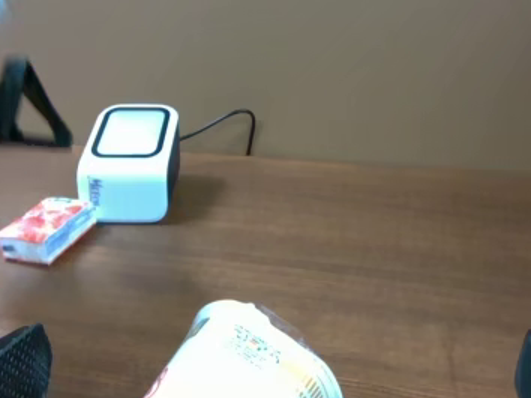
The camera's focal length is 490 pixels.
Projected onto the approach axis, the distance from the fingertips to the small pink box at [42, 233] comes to 11.5 inches.
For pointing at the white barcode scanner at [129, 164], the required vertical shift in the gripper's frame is down.
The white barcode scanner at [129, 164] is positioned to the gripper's left.
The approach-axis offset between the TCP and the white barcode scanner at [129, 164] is 14.5 inches.
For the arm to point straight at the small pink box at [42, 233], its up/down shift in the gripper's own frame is 6.1 inches down.
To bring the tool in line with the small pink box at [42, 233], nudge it left.
